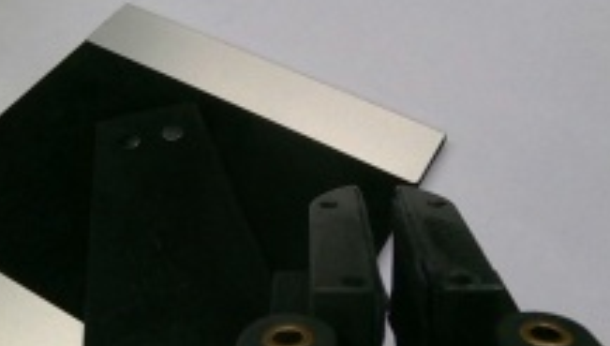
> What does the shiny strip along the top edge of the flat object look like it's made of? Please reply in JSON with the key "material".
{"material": "metal"}
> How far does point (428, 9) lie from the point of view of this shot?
287 mm
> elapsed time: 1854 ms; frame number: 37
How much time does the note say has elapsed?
1854 ms
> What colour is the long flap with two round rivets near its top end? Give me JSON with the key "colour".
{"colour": "black"}
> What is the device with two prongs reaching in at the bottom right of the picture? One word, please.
gripper
